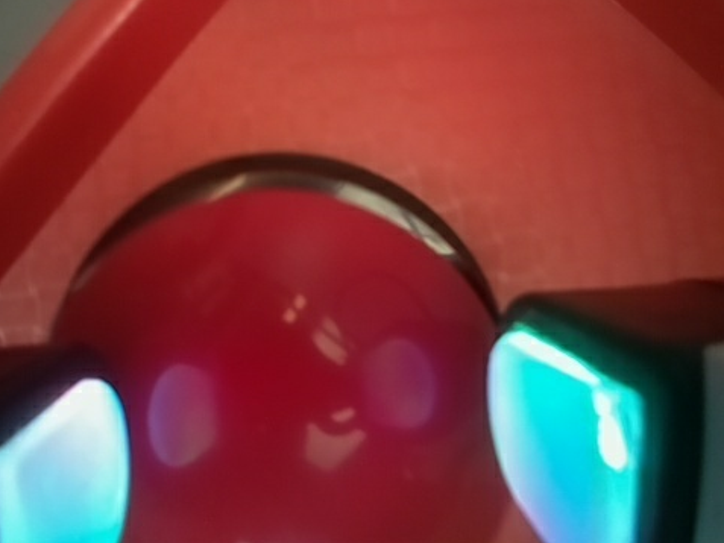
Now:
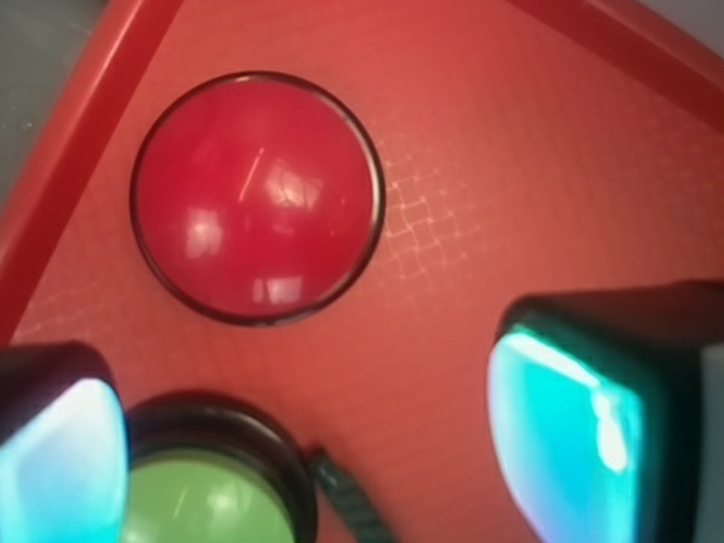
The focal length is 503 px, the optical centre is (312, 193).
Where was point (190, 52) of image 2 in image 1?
[216, 93]
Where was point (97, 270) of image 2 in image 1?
out of view
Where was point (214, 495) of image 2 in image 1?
out of view
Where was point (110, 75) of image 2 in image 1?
[64, 111]
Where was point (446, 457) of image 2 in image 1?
out of view
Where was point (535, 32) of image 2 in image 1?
out of view
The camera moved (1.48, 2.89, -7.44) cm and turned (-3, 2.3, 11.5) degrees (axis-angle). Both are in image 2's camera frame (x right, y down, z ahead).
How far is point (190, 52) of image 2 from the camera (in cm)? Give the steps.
Same point in image 1: (216, 93)
Lens distortion: small
With the camera's turn undone = (216, 93) rotated by (3, -2.3, -11.5) degrees = (173, 88)
Disparity in y = 88 − 52 = 36 px
Pixels from centre = 88 − 193 = -105 px
Depth = (focal length × move down − pixels from centre × move ahead) / disparity = (503 × 2.89 − (-105) × (-7.44)) / 36 = (1453.67 − 781.2) / 36 = 672.47 / 36 = 18.7 cm
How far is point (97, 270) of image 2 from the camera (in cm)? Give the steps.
Same point in image 1: out of view, so can't triangulate
Depth by eye ≈ 17.3 cm
